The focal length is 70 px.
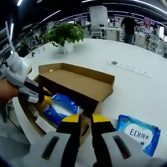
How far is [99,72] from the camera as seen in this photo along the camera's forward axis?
1.004ft

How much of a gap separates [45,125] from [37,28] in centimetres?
731.5

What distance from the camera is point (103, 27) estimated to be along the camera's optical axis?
2452 millimetres

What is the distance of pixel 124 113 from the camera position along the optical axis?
0.206m

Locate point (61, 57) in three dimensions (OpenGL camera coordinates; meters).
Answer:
(-0.192, 0.224, -0.587)

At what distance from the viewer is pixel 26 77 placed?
196mm

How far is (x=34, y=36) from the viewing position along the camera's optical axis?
4234mm

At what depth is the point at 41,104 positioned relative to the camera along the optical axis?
0.200 metres

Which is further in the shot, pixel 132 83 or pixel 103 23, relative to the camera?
pixel 103 23

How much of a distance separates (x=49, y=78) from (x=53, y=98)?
81mm

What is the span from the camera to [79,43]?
833 millimetres

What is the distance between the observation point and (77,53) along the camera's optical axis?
587 mm

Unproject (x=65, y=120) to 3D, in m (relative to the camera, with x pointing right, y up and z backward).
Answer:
(-0.025, -0.052, -0.091)

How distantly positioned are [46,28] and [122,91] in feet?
24.077

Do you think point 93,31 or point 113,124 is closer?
point 113,124

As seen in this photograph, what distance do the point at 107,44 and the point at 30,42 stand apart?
21.831ft

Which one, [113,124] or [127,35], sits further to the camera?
[127,35]
